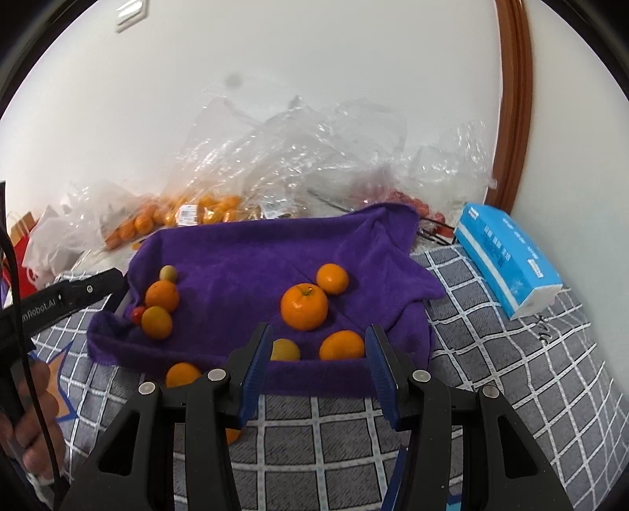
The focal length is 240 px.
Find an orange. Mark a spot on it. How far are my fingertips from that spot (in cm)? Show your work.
Where the fingertips would meet: at (320, 334), depth ≈ 12.9 cm
Orange: at (304, 302), depth ≈ 20.2 cm
Forward = object depth - fingertip depth = 20.2 - 12.9 = 7.3 cm
Right of the fingertips ≈ -1.3 cm
Down from the fingertips ≈ -0.7 cm
Distance = √(forward² + right² + down²) = √(7.3² + (-1.3)² + (-0.7)²) = 7.4 cm
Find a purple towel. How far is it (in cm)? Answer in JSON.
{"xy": [236, 270], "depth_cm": 28.4}
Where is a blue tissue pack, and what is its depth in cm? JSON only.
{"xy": [523, 279], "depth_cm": 18.2}
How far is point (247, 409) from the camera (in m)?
0.07
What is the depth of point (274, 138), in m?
0.34
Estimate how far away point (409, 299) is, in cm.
19.6
